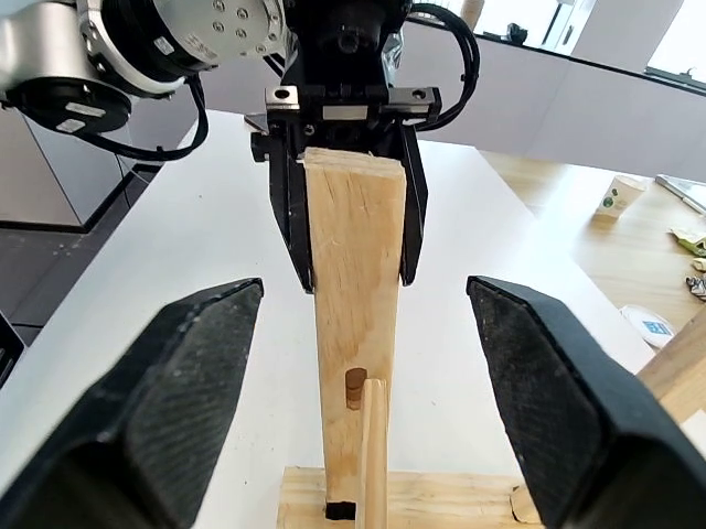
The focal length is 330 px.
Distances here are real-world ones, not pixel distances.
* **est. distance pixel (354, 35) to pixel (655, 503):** 15.9 centimeters
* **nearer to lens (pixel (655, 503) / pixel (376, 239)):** pixel (655, 503)
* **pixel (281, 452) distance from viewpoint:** 24.6 centimeters
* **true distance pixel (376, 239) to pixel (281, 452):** 20.0 centimeters
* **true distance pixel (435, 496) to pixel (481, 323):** 18.7 centimeters
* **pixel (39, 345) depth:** 29.5 centimeters
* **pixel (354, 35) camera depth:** 13.2 centimeters
